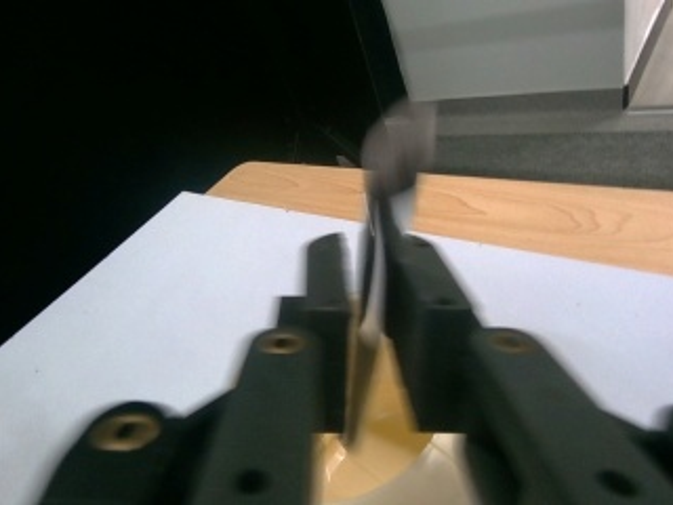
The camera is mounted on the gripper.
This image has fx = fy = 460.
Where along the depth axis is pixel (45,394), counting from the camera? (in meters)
0.37
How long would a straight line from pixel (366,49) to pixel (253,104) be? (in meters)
0.36
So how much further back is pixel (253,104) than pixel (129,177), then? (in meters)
0.23
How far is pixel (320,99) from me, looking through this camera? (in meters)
1.40
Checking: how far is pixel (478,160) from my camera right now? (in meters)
1.54
